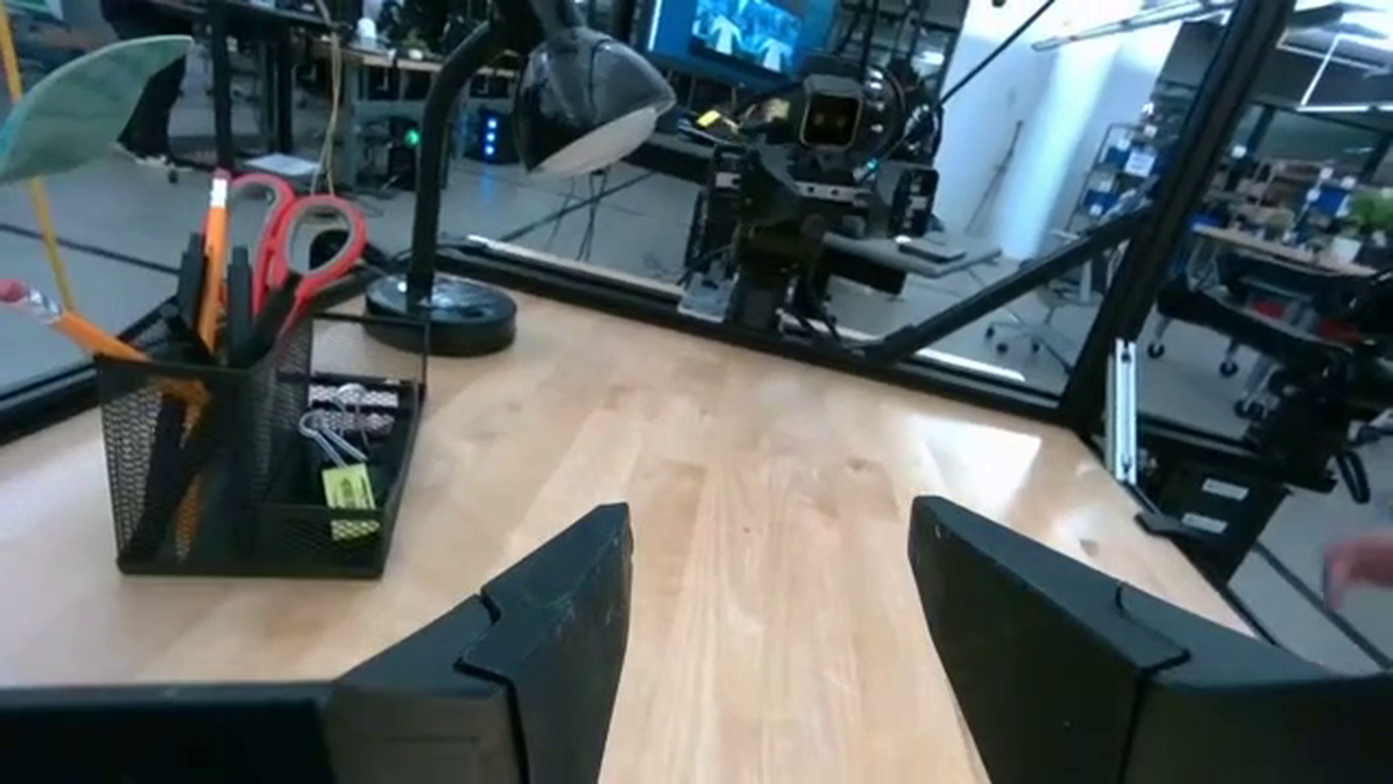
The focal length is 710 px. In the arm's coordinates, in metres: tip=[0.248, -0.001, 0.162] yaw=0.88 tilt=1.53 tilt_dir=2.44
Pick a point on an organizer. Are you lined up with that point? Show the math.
Organizer: pixel (214, 464)
Going straight down, the gripper lands: below the image
Offset right in the image: about -0.196 m
Offset up in the image: about 0.171 m
Image right, in the arm's axes = (cos(yaw), sin(yaw)) = (cos(0.88), sin(0.88)) = (0.637, 0.771)
Image up, in the arm's axes = (-sin(yaw), cos(yaw)) = (-0.771, 0.637)
Move = offset right * image right + offset up * image up = -0.196 * (0.637, 0.771) + 0.171 * (-0.771, 0.637) = (-0.257, -0.042) m
Target = tip + move = (0.248, -0.001) + (-0.257, -0.042) = (-0.009, -0.043) m
Distance to move = sqrt((-0.257)^2 + (-0.042)^2) = 0.260 m
Lined up (within 0.02 m)? 0.260 >= 0.02, so no
